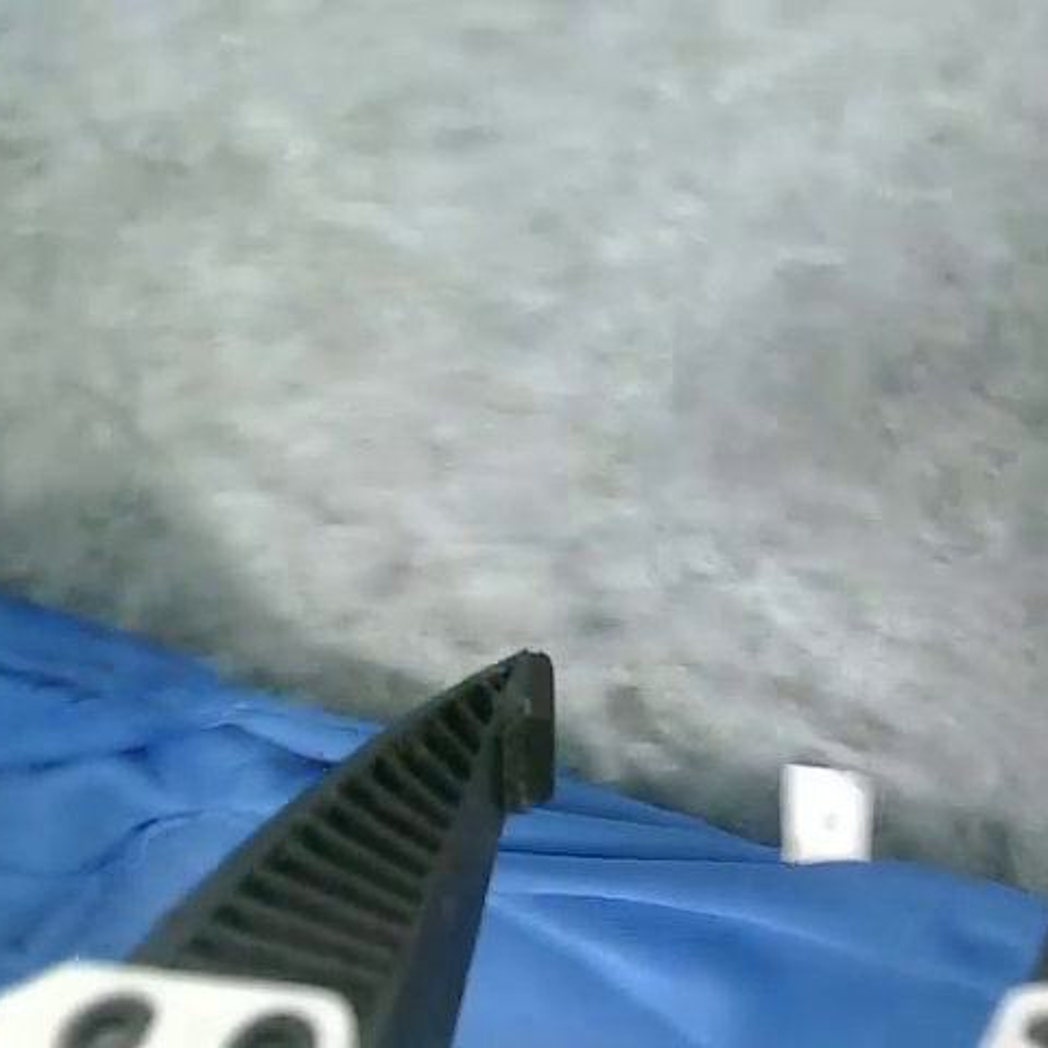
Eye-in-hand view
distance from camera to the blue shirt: 17.3cm
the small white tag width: 1.7cm
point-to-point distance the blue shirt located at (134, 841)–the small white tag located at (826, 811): 12.5cm
